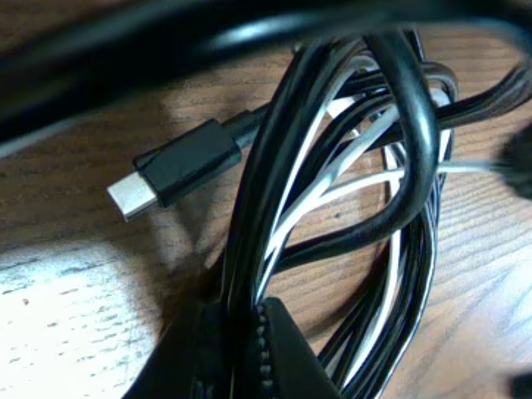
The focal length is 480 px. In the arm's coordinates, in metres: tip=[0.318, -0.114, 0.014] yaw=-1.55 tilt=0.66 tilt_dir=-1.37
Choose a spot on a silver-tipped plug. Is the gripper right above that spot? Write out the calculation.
Silver-tipped plug: pixel (160, 180)
Spot straight below the gripper: (161, 264)
Offset right in the picture ~ -0.002 m
Offset up in the picture ~ 0.023 m
Picture right, in the arm's axes = (cos(yaw), sin(yaw)) = (cos(-1.55), sin(-1.55)) = (0.021, -1.000)
Picture up, in the arm's axes = (-sin(yaw), cos(yaw)) = (1.000, 0.021)
Move = offset right * picture right + offset up * picture up = -0.002 * (0.021, -1.000) + 0.023 * (1.000, 0.021) = (0.023, 0.002) m
New position = tip + move = (0.318, -0.114) + (0.023, 0.002) = (0.341, -0.112) m
Distance to move = sqrt(0.023**2 + 0.002**2) = 0.023 m
Lined up (within 0.02 m)? 0.023 >= 0.02, so no
